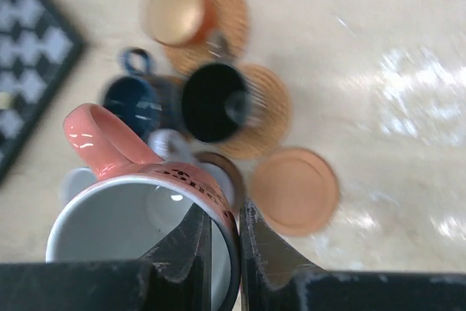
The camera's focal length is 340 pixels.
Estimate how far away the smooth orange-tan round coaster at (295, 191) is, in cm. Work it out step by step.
Physical size ~ 8.6 cm
Opposite edges: (274, 154), (320, 229)
Apparent size = sqrt((320 - 274)**2 + (229 - 154)**2) = 88 px
Distance = focal length * physical size / apparent size = 340 * 8.6 / 88 = 33.2 cm
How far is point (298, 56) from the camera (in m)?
0.33
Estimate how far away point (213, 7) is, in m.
0.32
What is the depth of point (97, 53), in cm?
43.5
